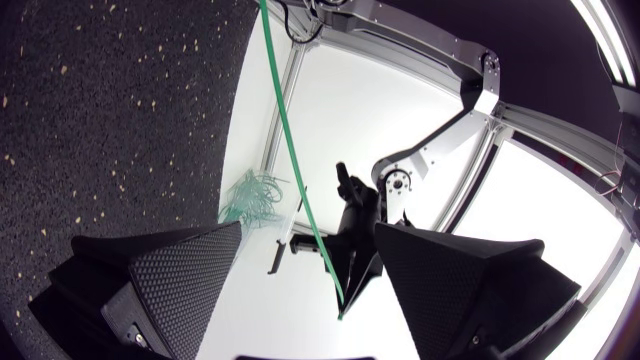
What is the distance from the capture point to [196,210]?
0.36 meters

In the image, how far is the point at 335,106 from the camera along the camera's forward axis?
739mm

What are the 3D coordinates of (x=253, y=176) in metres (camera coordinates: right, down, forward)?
(-0.164, 0.022, 0.641)

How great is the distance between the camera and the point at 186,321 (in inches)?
2.42

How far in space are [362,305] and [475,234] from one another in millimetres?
549

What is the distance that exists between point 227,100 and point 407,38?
29.9 centimetres

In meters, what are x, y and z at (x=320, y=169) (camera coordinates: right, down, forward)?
(0.036, 0.003, 0.832)

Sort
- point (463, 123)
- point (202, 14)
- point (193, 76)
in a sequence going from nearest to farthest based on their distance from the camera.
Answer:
point (202, 14) < point (193, 76) < point (463, 123)

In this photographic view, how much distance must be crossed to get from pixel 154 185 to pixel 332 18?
332mm

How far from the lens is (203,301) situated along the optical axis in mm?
75

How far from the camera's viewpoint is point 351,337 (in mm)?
534

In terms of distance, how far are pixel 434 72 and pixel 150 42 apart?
0.74 metres

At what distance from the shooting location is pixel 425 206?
2.727 feet

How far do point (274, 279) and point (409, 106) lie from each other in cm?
73.1

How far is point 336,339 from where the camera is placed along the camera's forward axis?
52.1 centimetres

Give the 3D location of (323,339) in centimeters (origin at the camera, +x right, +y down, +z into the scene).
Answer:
(3.7, 48.7, 51.4)

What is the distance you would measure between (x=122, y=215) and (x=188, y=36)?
20.5 centimetres

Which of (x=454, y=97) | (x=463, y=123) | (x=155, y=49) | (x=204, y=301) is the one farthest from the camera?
(x=454, y=97)

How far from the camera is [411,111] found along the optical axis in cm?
70.5

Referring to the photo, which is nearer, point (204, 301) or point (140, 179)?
point (204, 301)

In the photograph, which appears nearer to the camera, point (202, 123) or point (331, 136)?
point (202, 123)

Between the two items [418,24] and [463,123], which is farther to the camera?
[463,123]

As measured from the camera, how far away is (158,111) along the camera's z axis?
196mm
